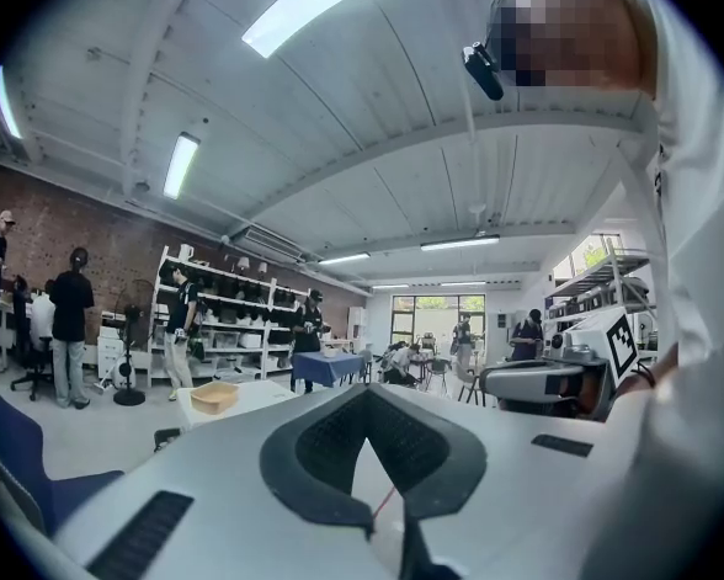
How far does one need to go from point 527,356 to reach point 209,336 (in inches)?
205.00

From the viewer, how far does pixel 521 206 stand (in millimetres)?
1974

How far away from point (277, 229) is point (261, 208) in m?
0.888

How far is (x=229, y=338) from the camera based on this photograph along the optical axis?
9.123 feet

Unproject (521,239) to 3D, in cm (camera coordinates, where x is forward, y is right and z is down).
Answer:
(243.5, 259.5, -83.5)

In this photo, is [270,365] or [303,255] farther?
[303,255]

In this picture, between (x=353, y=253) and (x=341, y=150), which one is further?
(x=353, y=253)

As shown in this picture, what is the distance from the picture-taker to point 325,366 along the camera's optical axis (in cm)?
205.4

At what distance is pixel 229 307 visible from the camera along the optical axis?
9.527 feet

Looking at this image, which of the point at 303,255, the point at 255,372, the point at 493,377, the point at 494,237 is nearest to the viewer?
the point at 493,377

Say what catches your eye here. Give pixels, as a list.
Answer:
- tan tray (214,398)

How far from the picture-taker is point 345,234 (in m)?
3.509

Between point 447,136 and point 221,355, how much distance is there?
4234 mm

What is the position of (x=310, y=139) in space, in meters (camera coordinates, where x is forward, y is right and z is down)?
(1.517, -0.505, -1.482)

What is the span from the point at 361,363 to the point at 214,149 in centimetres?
333.3

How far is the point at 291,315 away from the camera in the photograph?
13.060ft

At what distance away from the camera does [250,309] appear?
10.477ft

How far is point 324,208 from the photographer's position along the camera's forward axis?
2.714m
